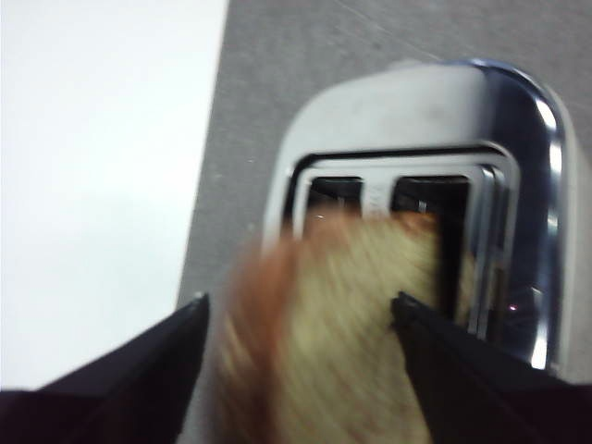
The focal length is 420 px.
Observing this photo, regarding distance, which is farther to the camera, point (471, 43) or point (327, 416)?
point (471, 43)

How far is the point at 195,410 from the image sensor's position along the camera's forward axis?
1.764ft

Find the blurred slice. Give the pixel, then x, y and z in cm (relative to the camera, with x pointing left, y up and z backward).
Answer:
[324, 334], at (-0.8, -4.2, -15.7)

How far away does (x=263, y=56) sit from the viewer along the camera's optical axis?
22.76 inches

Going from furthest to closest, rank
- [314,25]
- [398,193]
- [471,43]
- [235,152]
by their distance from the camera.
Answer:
[235,152] > [314,25] > [471,43] > [398,193]

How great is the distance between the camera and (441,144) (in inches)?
7.59

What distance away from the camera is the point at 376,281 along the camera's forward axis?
0.17 m

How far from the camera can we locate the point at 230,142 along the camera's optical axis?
0.59m

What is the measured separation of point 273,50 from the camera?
56.8cm

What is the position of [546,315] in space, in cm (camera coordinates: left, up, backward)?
(-9.0, -3.5, -15.6)

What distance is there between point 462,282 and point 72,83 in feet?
1.64

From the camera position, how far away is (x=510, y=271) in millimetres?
164

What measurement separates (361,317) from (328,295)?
15 mm

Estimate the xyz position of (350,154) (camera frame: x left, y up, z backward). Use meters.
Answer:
(-0.025, 0.037, -0.226)

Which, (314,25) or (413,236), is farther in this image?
(314,25)

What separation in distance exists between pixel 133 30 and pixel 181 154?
16.9cm

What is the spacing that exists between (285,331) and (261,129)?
1.411 ft

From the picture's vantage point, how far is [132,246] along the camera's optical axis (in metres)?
0.55
